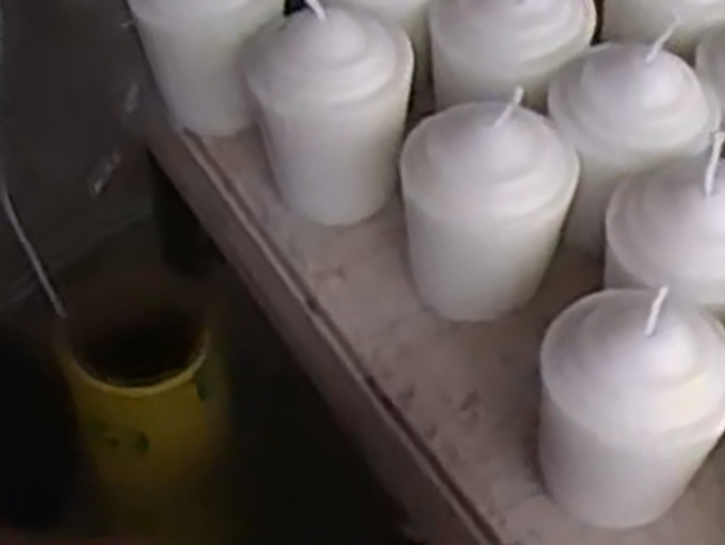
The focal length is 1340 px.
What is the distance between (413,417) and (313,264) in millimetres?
73

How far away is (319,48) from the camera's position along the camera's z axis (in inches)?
18.08

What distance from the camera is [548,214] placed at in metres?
0.434

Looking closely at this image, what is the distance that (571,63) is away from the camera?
47.5 cm

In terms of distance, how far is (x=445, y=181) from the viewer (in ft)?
1.402

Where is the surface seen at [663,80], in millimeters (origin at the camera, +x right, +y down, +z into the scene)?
(100, -63, 454)

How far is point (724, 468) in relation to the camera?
43.4 centimetres

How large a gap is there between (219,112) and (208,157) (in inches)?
0.80

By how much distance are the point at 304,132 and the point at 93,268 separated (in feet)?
1.291

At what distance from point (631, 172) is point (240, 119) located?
0.517ft

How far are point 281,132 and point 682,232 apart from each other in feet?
0.472

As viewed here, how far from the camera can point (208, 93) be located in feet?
1.687

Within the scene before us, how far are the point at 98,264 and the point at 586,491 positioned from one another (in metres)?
0.491

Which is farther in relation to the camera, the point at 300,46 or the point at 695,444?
the point at 300,46

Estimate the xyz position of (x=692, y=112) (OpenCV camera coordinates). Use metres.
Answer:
(0.111, -0.054, 0.460)

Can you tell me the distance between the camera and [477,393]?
0.465 metres

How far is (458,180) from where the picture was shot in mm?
427

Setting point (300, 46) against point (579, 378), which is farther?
point (300, 46)

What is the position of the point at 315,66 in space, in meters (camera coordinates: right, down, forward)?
(-0.016, -0.068, 0.457)

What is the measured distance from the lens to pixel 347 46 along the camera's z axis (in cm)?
46.0
